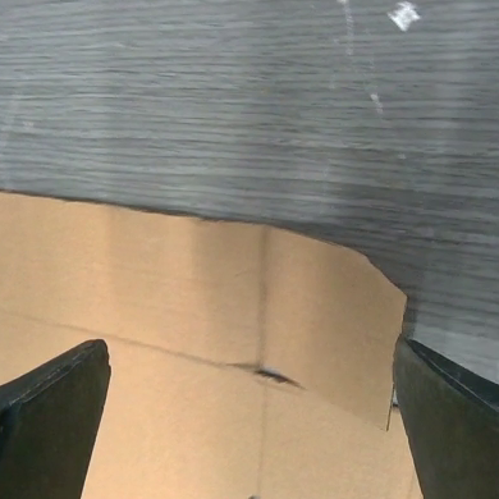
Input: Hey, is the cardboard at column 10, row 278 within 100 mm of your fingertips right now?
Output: No.
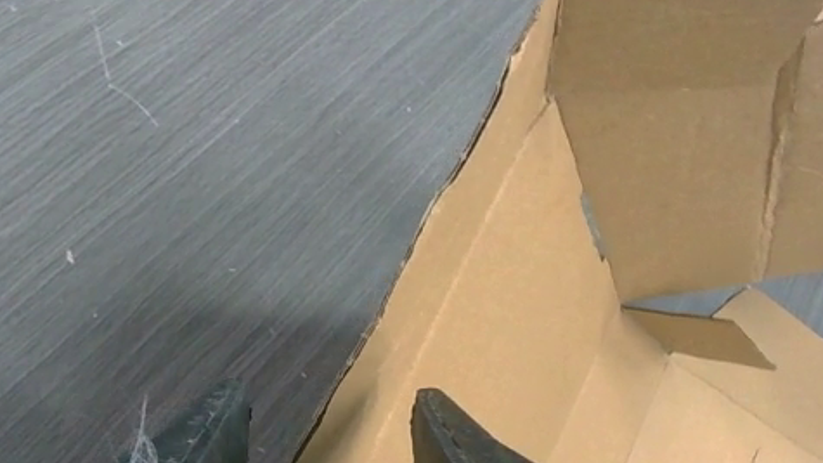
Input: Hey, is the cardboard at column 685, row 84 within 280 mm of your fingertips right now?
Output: Yes.
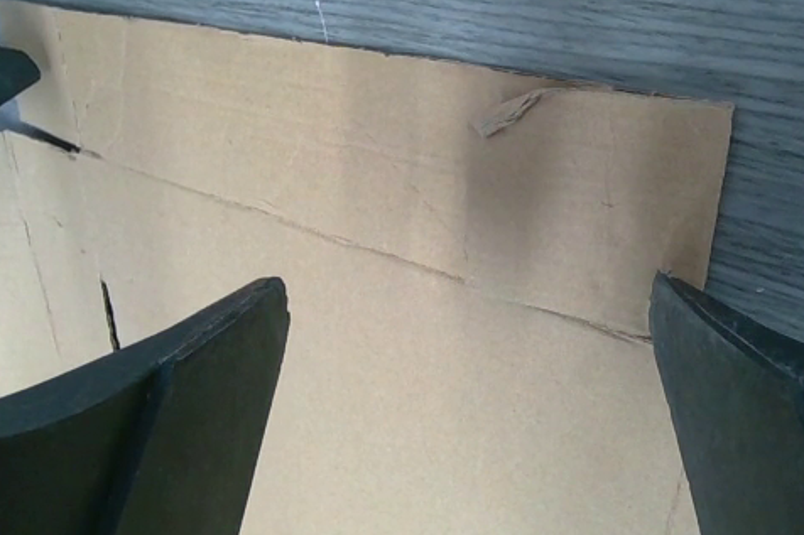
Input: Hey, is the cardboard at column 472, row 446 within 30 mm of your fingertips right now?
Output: No.
